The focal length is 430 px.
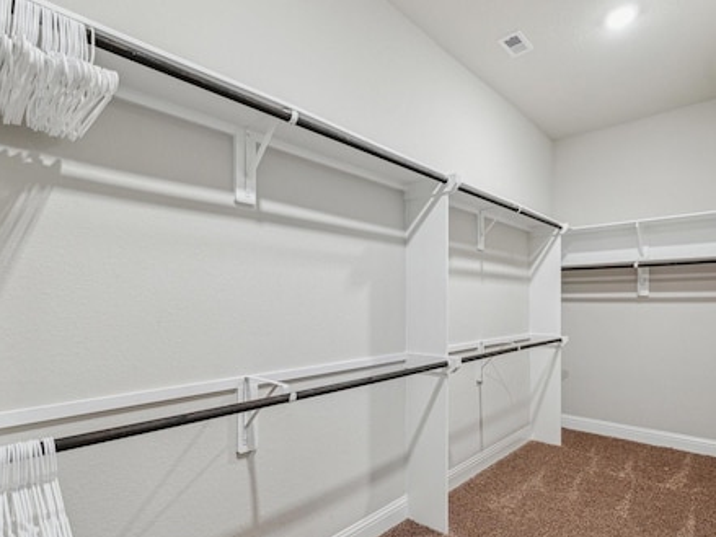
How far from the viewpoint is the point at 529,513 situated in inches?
82.3

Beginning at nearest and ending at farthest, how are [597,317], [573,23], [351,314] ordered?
[351,314], [573,23], [597,317]

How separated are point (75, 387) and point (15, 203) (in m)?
0.48

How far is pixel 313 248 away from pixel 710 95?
10.5 ft

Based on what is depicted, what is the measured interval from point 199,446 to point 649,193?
11.9 feet

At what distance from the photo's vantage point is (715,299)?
2.95 m

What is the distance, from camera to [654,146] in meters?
3.32

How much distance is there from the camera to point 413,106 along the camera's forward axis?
229cm

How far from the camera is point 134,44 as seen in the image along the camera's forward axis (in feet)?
3.50

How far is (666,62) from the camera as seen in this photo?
8.69ft

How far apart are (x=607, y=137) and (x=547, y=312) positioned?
1615 mm

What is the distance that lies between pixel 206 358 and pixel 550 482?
223 cm

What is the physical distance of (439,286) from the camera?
6.50 feet

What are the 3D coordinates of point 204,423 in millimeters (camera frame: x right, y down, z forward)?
(-495, 508, 1376)

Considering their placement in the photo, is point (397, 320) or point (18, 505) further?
point (397, 320)

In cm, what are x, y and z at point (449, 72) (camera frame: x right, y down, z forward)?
(55, -115, 259)

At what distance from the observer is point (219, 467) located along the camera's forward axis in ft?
4.58

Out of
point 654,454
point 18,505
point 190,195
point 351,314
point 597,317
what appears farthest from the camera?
point 597,317

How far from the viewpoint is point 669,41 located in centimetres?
244

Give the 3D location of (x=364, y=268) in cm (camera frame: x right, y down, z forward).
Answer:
(3, 1, 194)

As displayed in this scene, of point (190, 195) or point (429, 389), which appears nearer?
point (190, 195)

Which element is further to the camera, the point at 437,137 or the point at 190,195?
the point at 437,137

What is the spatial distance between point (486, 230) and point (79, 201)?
2.24 metres
